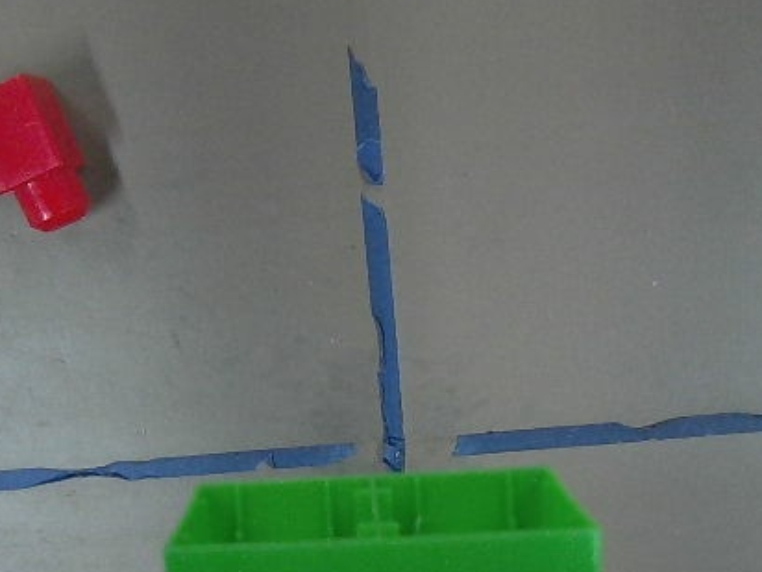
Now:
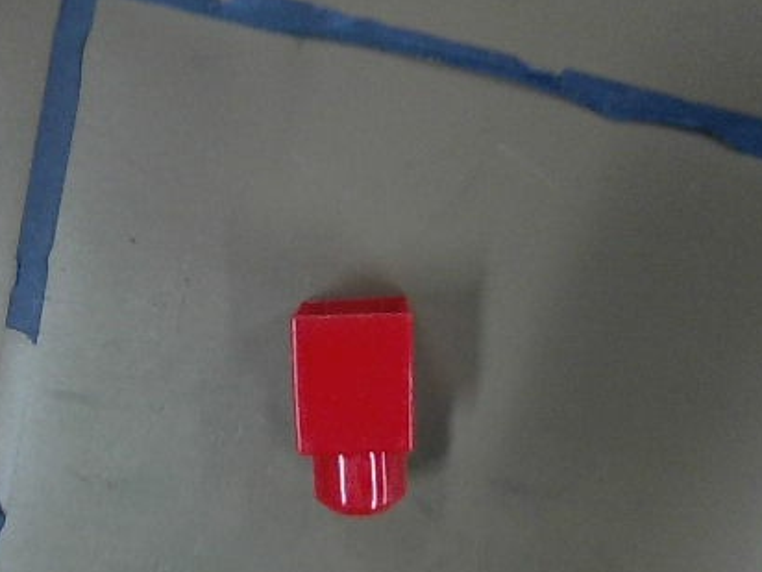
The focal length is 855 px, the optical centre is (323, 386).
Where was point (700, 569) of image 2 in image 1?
[314, 193]
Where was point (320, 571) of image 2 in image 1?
[77, 291]
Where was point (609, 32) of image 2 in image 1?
out of view
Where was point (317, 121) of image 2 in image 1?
out of view
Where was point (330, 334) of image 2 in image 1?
out of view
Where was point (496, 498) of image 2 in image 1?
[164, 195]
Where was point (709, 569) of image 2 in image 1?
[320, 190]
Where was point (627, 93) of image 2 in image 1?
out of view
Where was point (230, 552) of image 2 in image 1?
[14, 301]
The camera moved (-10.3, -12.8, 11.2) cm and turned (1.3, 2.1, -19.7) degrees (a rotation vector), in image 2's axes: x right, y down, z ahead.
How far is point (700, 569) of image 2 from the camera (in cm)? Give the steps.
Match in image 1: (314, 193)
Lens distortion: small
Without the rotation = (314, 193) rotated by (-1.3, -2.1, 19.7) degrees = (345, 216)
Disparity in x = 345 − 700 = -355 px
Pixels from centre = 345 − 323 = 22 px
Depth = (focal length × move right − pixels from centre × move ahead) ÷ disparity = (855 × (-10.3) − 22 × 11.2) ÷ (-355) = (-8806.5 − 246.4) ÷ (-355) = -9052.9 ÷ (-355) = 25.5 cm
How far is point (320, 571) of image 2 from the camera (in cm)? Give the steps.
Match in image 1: (77, 291)
Lens distortion: small
Without the rotation = (77, 291) rotated by (-1.3, -2.1, 19.7) degrees = (88, 226)
Disparity in y = 226 − 571 = -345 px
Pixels from centre = 226 − 386 = -160 px
Depth = (focal length × move down − pixels from centre × move ahead) ÷ disparity = (855 × (-12.8) − (-160) × 11.2) ÷ (-345) = (-10944 − (-1792)) ÷ (-345) = -9152 ÷ (-345) = 26.5 cm
